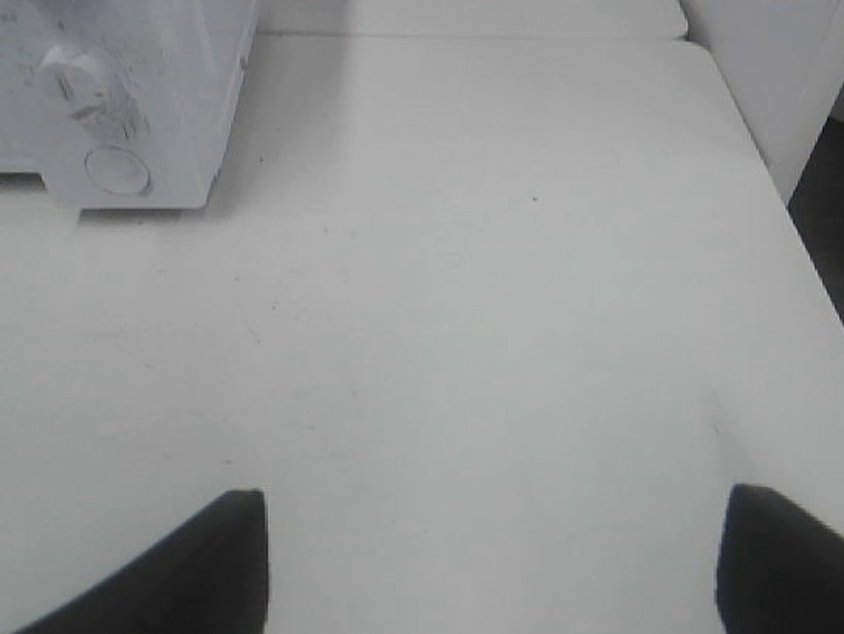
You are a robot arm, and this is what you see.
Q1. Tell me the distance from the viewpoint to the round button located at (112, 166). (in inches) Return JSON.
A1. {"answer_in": 18.6}

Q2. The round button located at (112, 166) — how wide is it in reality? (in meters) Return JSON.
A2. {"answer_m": 0.035}

